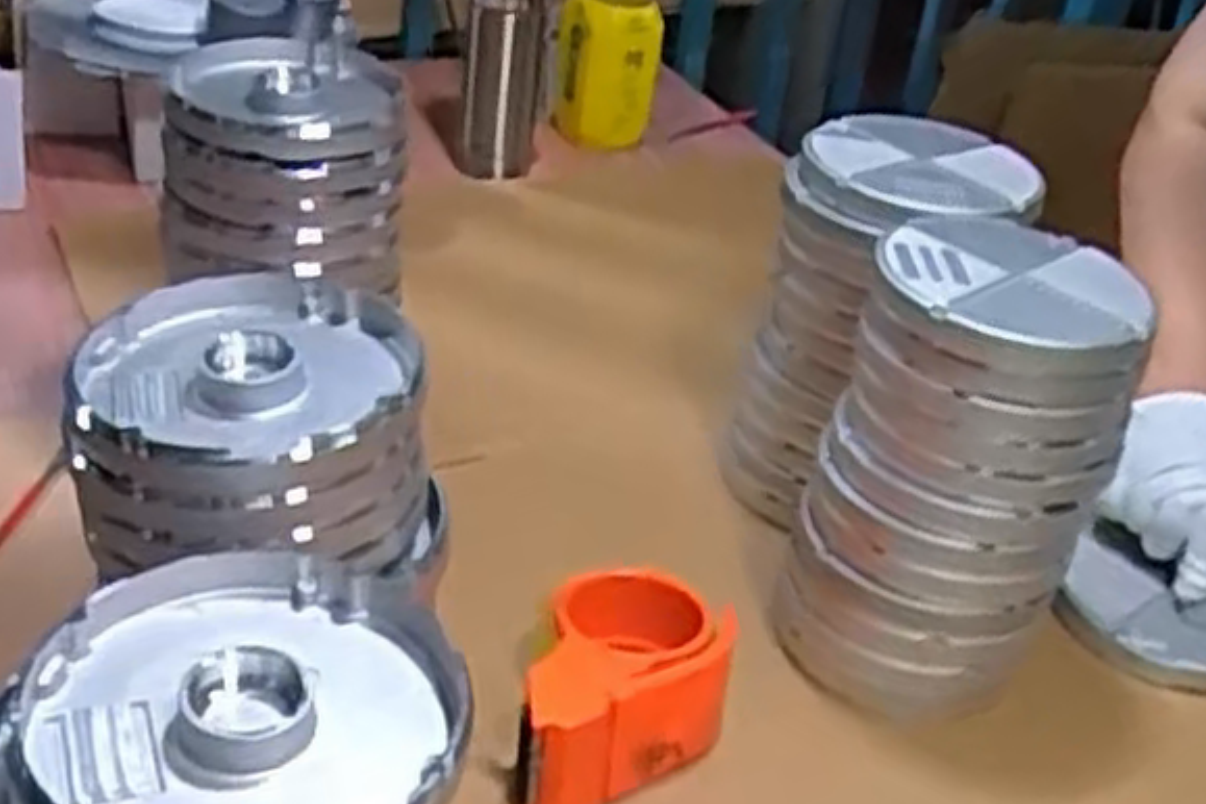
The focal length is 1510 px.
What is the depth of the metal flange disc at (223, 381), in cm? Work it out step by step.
Edge pixels: (66, 372), (426, 372)
Actual size ≈ 14.4 cm
Size in the image = 426 - 66 = 360 px
Depth = focal length · actual size / size in the image = 1510 · 14.4 / 360 = 60.4 cm
